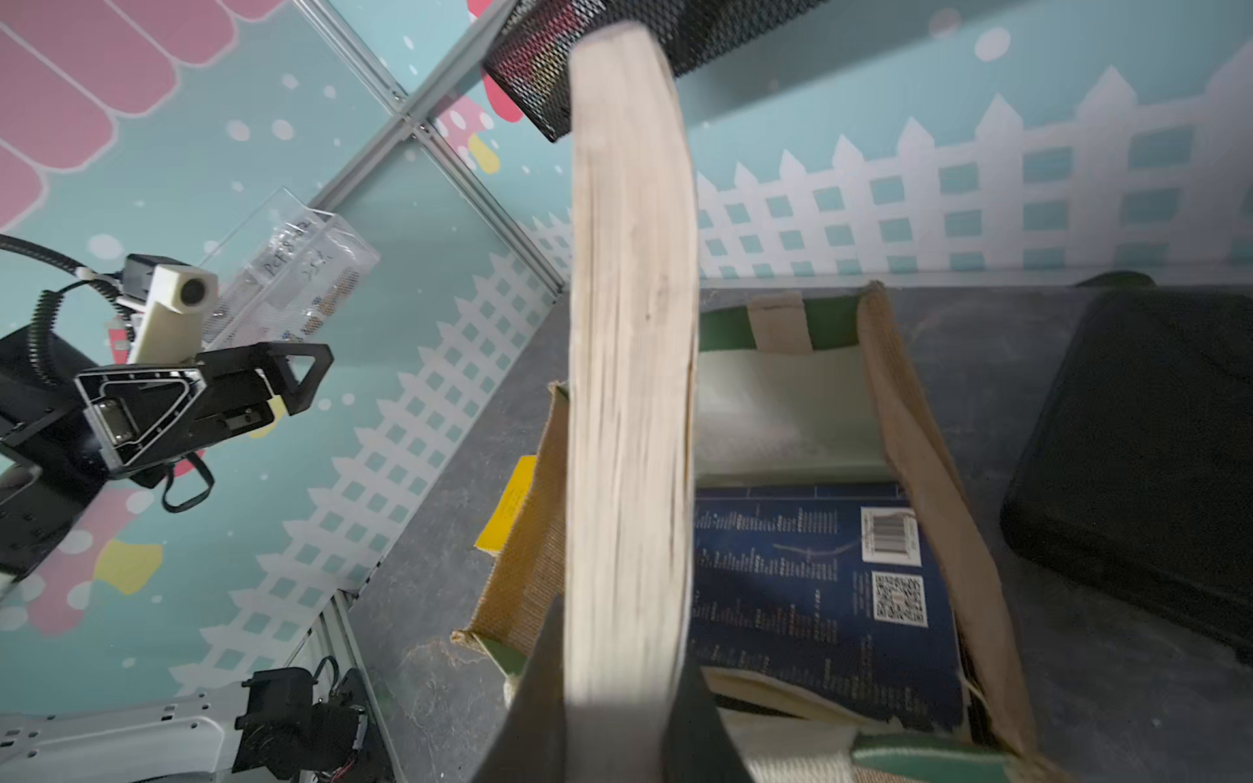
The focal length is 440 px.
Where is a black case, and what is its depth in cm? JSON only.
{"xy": [1129, 501], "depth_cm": 24.8}
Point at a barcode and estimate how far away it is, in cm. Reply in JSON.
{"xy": [889, 526], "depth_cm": 26.9}
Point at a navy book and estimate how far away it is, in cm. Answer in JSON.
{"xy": [819, 594], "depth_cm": 26.6}
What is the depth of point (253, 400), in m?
0.367
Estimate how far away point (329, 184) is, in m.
0.722
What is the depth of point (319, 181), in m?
0.733
